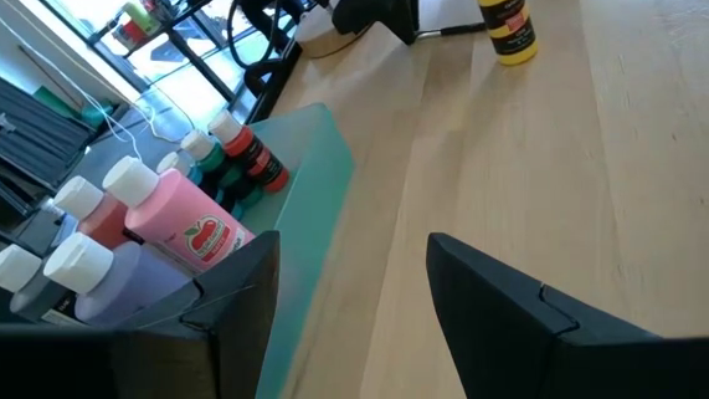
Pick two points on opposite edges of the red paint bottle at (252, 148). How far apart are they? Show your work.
Physical size ≈ 3.3 cm
Edge pixels: (238, 163), (261, 140)
Size in pixels = sqrt((261 - 238)^2 + (163 - 140)^2) = 33 px
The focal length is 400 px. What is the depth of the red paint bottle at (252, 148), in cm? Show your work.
Depth = focal length * physical size / size in pixels = 400 * 3.3 / 33 = 40.0 cm
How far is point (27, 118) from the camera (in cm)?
389.0
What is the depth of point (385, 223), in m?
0.323
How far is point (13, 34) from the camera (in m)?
3.815
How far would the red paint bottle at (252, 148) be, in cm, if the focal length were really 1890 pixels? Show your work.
Depth = focal length * physical size / size in pixels = 1890 * 3.3 / 33 = 189.0 cm
